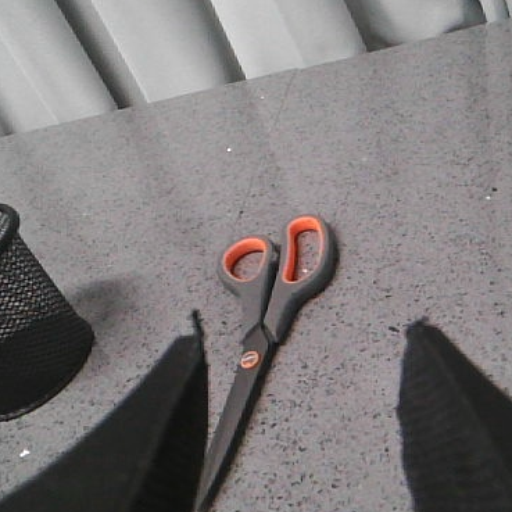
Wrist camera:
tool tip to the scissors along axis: 25.0 cm
